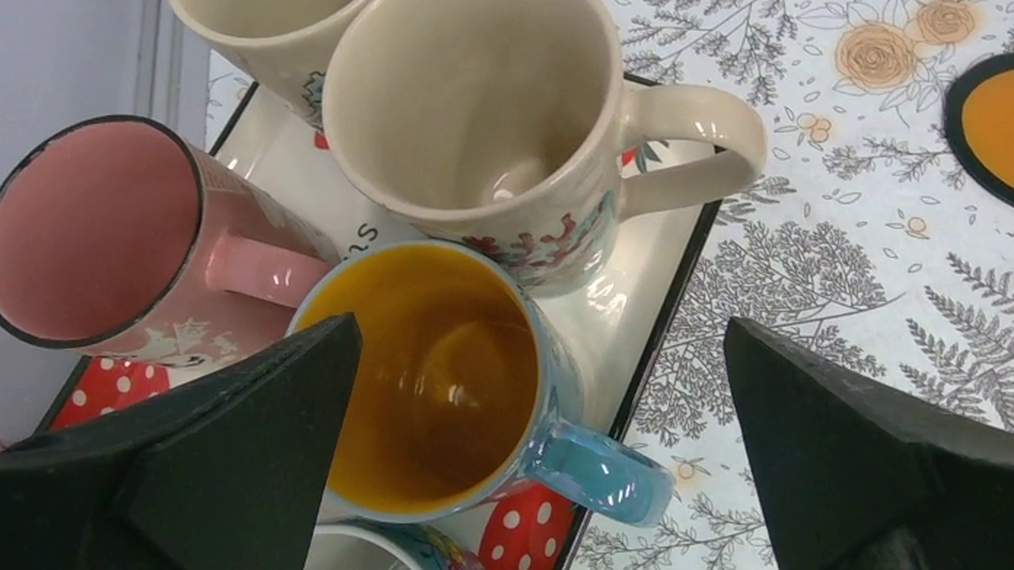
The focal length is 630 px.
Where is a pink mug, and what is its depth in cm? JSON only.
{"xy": [152, 264], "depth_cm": 26.3}
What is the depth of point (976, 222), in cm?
28.8
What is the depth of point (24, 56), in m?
0.361
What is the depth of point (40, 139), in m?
0.363
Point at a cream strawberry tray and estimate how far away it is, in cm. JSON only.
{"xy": [611, 318], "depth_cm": 29.6}
